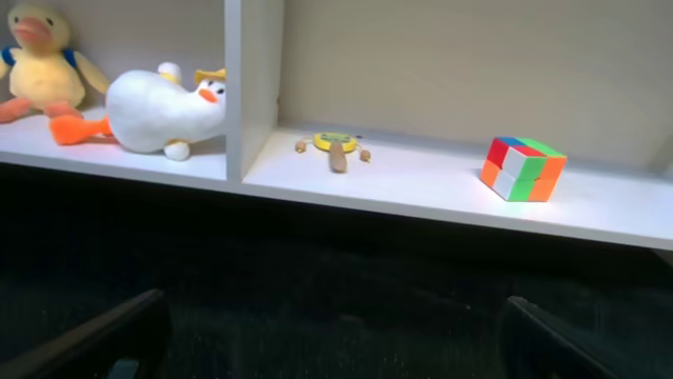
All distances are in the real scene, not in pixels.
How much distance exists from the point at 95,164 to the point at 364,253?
10.89 inches

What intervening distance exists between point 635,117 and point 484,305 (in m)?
0.36

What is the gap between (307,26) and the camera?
41.9cm

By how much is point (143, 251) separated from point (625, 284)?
0.52m

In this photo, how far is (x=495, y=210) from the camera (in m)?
0.32

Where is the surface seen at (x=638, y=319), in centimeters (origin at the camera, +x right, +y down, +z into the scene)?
(30.1, 12.5, 33.9)

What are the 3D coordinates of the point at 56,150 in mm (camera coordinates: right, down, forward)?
(-262, -40, 322)

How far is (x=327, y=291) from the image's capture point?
0.33m

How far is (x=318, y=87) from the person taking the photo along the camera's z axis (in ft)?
1.49

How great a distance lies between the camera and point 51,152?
317 millimetres

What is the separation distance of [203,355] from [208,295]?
0.06 meters

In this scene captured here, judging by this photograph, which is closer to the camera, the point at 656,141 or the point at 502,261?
the point at 502,261

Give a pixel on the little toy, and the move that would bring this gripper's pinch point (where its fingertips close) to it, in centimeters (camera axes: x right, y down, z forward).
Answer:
[335, 147], offset (0.1, -8.0, 28.0)

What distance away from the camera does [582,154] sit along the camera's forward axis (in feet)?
1.61

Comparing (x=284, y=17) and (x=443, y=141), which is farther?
(x=443, y=141)

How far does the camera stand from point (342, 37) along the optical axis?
0.42 meters

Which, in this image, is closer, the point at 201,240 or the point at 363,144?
the point at 201,240

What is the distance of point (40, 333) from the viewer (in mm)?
253
